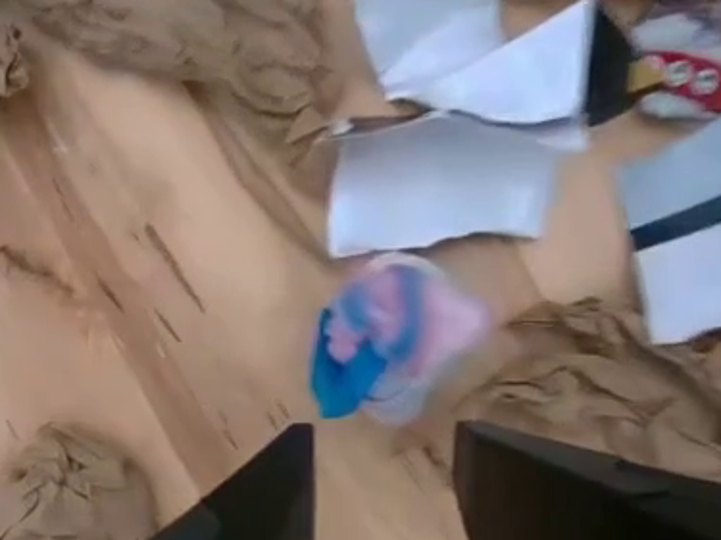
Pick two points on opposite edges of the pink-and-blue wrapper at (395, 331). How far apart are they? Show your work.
True size ~ 5.5 cm
Edges: (322, 416), (446, 274)
Apparent size = sqrt((446 - 322)**2 + (416 - 274)**2) = 189 px
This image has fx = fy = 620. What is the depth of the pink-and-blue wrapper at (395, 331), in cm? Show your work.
Depth = focal length * true size / apparent size = 620 * 5.5 / 189 = 18.0 cm
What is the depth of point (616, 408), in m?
0.205
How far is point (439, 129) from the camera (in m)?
0.193
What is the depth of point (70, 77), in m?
0.216
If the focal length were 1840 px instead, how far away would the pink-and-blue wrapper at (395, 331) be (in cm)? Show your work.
Depth = focal length * true size / apparent size = 1840 * 5.5 / 189 = 53.5 cm
